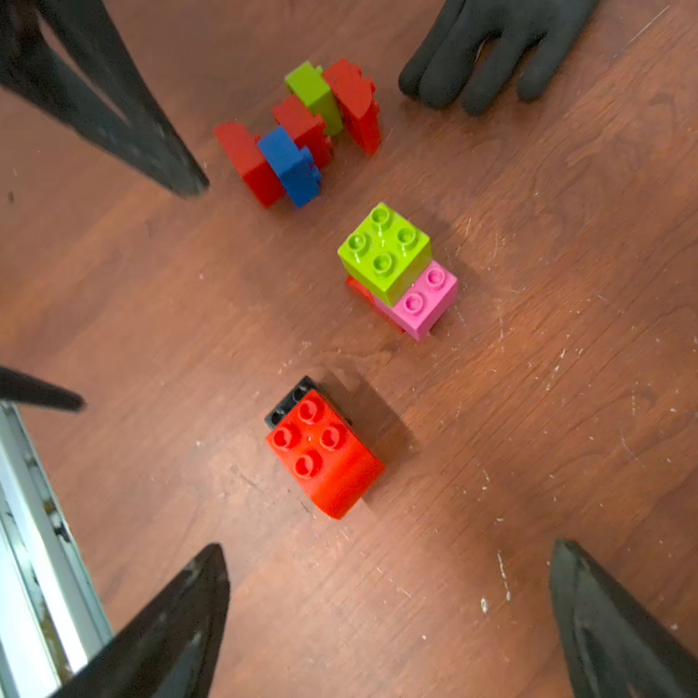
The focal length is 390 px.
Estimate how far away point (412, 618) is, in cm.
18.6
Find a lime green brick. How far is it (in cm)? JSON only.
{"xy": [387, 250], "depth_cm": 17.6}
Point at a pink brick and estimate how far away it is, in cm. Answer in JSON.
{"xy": [433, 292], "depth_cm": 18.7}
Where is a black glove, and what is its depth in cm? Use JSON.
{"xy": [430, 78], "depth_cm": 24.7}
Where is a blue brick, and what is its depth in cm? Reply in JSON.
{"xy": [294, 166], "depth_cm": 23.5}
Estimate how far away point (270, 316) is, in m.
0.240
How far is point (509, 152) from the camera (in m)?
0.244
